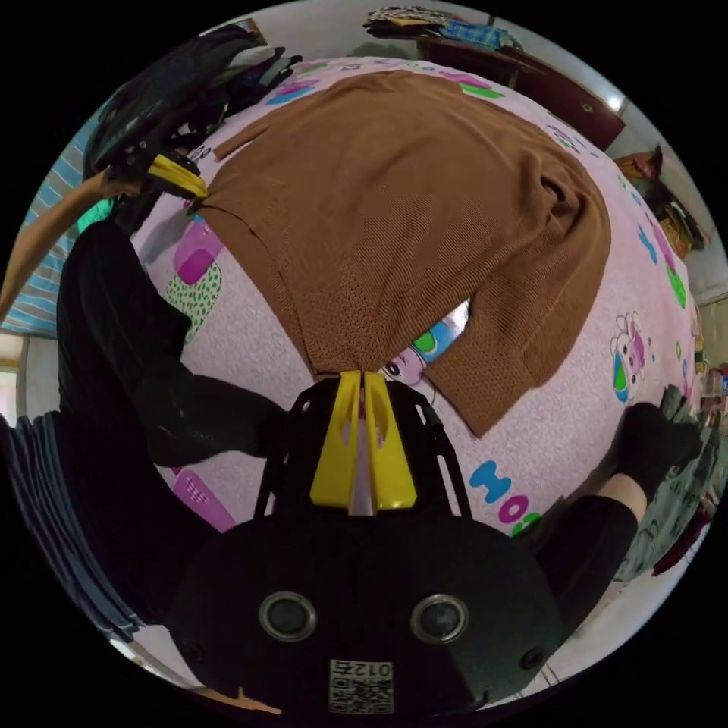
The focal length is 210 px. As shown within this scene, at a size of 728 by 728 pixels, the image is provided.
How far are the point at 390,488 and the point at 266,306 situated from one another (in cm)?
19.0

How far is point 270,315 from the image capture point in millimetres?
188

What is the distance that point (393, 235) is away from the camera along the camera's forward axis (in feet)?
0.55

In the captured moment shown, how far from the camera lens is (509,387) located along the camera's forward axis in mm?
152

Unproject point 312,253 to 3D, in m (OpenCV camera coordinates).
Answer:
(-0.045, -0.108, 0.176)

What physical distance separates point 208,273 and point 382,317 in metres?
0.22

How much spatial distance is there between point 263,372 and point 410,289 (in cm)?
15.1

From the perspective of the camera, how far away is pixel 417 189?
0.17 metres

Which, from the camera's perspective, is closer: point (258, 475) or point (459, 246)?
point (459, 246)

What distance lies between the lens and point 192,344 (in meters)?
0.21

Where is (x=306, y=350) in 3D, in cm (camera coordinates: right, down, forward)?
(-4.5, -1.7, 17.5)

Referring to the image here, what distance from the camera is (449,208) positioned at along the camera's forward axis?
6.35 inches

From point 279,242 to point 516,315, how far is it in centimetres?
22.9

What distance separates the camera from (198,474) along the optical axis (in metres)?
0.21

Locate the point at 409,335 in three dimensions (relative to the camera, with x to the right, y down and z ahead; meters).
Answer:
(0.038, -0.028, 0.163)

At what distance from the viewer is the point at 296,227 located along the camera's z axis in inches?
7.07

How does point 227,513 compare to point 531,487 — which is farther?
point 227,513

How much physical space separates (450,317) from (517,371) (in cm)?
7.4

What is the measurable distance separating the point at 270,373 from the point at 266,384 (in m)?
0.01

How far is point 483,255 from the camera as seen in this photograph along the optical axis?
15.4cm

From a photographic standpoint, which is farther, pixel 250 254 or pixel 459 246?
pixel 250 254
